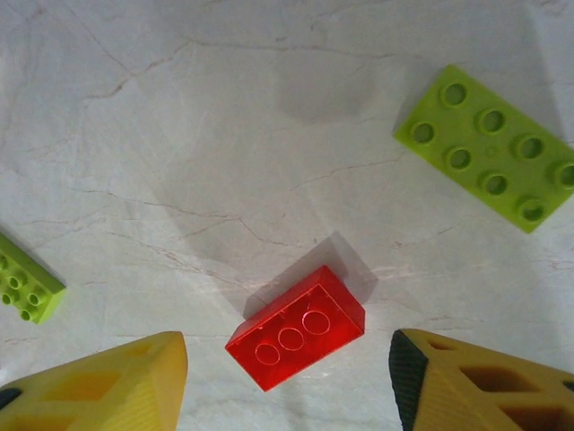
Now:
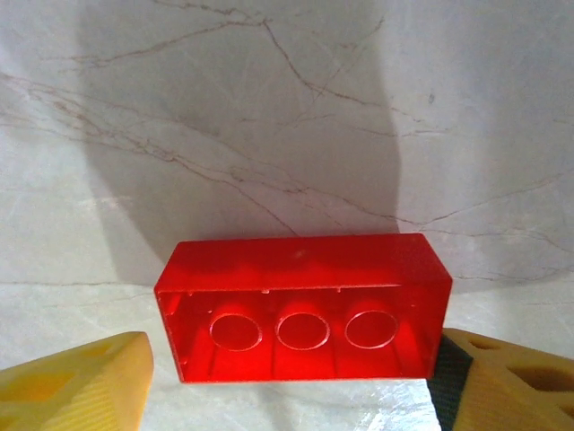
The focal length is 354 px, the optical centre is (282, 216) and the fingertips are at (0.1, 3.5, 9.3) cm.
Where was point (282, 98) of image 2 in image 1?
[251, 246]
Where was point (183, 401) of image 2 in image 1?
[230, 412]
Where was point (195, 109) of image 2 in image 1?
[217, 253]
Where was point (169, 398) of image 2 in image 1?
[222, 409]
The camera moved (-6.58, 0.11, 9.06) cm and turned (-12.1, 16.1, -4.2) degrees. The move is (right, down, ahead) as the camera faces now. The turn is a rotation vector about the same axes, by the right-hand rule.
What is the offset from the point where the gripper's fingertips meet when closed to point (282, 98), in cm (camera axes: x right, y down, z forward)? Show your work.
Match in image 1: (251, 246)
Lens distortion: small
Without the rotation = (251, 246) rotated by (12.1, -16.1, 4.2) degrees = (145, 164)
Disparity in x = 145 − 282 = -137 px
Pixels from centre = 145 − 282 = -137 px
Depth = (focal length × move right − pixels from centre × move ahead) / disparity = (354 × (-6.58) − (-137) × 9.06) / (-137) = (-2329.32 − (-1241.22)) / (-137) = -1088.1 / (-137) = 7.9 cm
Right of the camera = (x − centre x) × depth / focal length = (282 − 282) × 7.9 / 354 = 0.0 cm
Down from the camera = (y − centre y) × depth / focal length = (98 − 216) × 7.9 / 354 = -2.6 cm
Offset = (right, down, depth) − fingertips = (0.0, -2.6, 7.9) − (0.1, 3.5, 9.3) = (-0.1, -6.1, -1.4) cm
Would the fingertips close on that exact spot? no
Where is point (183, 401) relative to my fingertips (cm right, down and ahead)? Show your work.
Match in image 1: (230, 412)
Lens distortion: small
Without the rotation = (230, 412) rotated by (12.1, -16.1, 4.2) degrees = (119, 327)
Disparity in y = 327 − 401 = -74 px
Pixels from centre = 327 − 216 = 111 px
Depth = (focal length × move down − pixels from centre × move ahead) / disparity = (354 × 0.11 − 111 × 9.06) / (-74) = (38.94 − 1005.66) / (-74) = -966.72 / (-74) = 13.1 cm
Right of the camera = (x − centre x) × depth / focal length = (183 − 282) × 13.1 / 354 = -3.7 cm
Down from the camera = (y − centre y) × depth / focal length = (401 − 216) × 13.1 / 354 = 6.8 cm
Offset = (right, down, depth) − fingertips = (-3.7, 6.8, 13.1) − (0.1, 3.5, 9.3) = (-3.8, 3.3, 3.8) cm
Would the fingertips close on that exact spot? no
